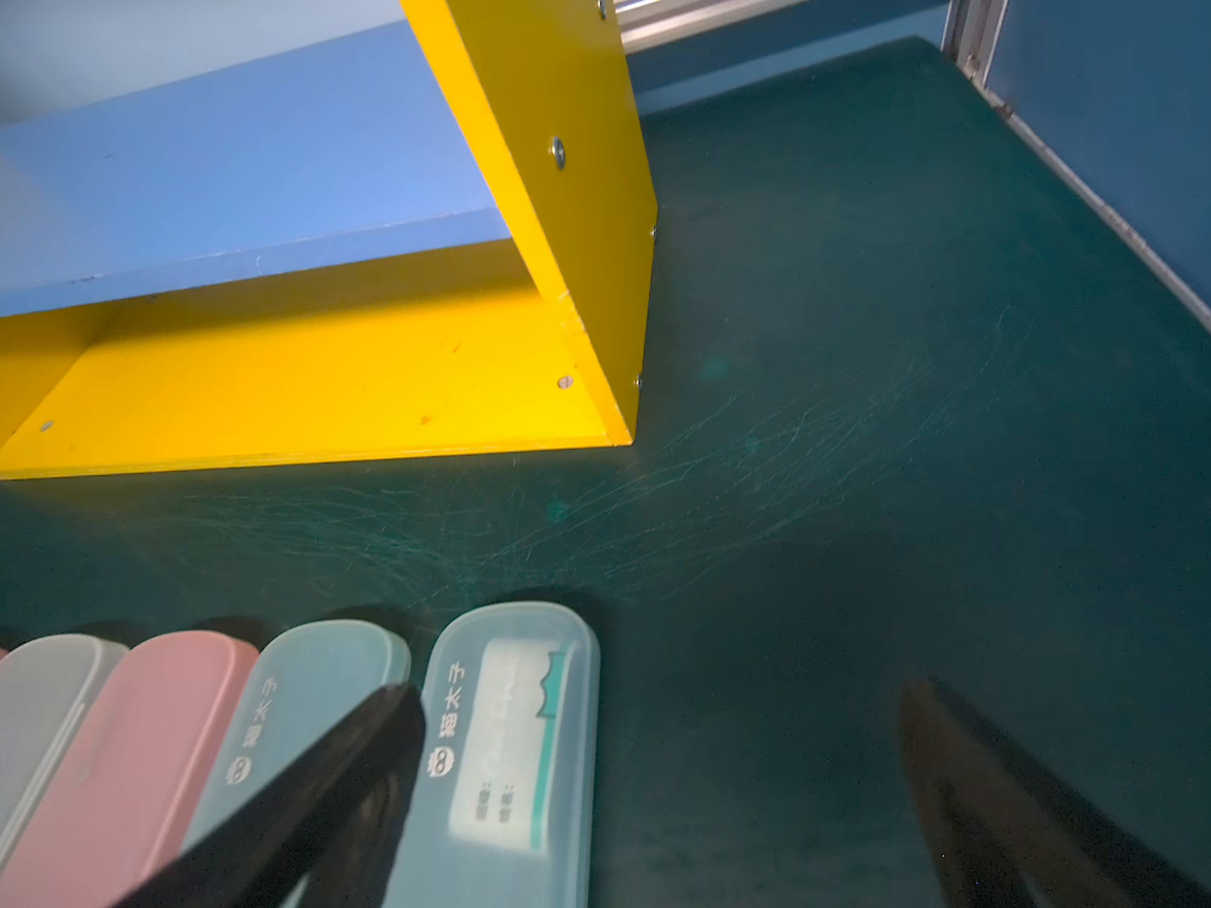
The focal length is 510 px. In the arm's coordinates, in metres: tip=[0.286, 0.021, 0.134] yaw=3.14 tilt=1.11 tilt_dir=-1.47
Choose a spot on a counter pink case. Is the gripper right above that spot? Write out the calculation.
Counter pink case: at (116, 808)
Where the gripper would land: (735, 778)
Offset right in the picture ≈ -0.268 m
Offset up in the picture ≈ -0.009 m
Picture right, in the arm's axes = (cos(yaw), sin(yaw)) = (cos(3.14), sin(3.14)) = (-1.000, 0.002)
Picture up, in the arm's axes = (-sin(yaw), cos(yaw)) = (-0.002, -1.000)
Move = offset right · picture right + offset up · picture up = -0.268 · (-1.000, 0.002) + (-0.009) · (-0.002, -1.000) = (0.268, 0.008) m
Goal = tip + move = (0.286, 0.021) + (0.268, 0.008) = (0.554, 0.029) m
Length of the move = √(0.268² + 0.008²) = 0.268 m
Lined up (within 0.02 m)? 0.268 ≥ 0.02, so no
